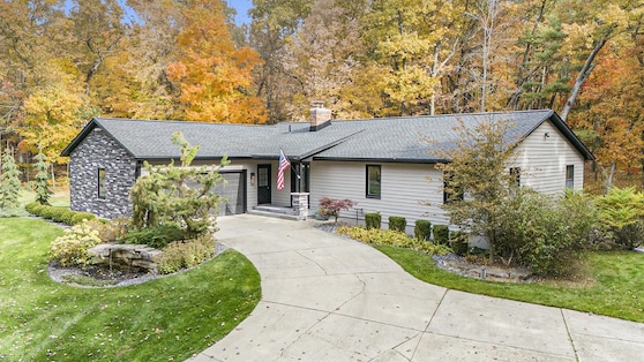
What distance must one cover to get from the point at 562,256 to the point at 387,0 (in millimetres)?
20541

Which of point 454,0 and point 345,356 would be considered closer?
point 345,356

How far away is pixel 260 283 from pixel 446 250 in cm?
556

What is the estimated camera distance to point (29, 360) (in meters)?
6.61

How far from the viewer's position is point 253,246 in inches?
470

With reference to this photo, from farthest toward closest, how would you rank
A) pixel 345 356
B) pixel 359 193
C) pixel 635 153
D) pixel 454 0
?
pixel 454 0 > pixel 635 153 > pixel 359 193 > pixel 345 356

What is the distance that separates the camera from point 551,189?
47.6ft

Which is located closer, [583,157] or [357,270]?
[357,270]

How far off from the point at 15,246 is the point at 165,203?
5.64 metres

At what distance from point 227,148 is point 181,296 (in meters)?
10.1

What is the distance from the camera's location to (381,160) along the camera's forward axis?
1416 cm

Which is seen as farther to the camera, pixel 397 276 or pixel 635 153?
pixel 635 153

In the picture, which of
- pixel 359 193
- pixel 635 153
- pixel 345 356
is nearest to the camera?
pixel 345 356

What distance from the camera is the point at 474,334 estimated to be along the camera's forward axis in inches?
250

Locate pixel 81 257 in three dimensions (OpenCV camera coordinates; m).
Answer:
(-6.44, 2.05, 11.22)

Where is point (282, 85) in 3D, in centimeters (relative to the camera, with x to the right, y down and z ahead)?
(-309, -742, 3207)

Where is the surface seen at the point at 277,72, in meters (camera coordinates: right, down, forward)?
(-3.59, -8.85, 33.41)

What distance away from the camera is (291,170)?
18270 millimetres

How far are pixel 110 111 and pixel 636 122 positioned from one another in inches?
1372

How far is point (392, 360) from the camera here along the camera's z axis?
222 inches

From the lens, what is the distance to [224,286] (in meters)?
8.78

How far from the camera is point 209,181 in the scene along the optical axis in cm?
1143

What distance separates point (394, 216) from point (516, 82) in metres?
19.5
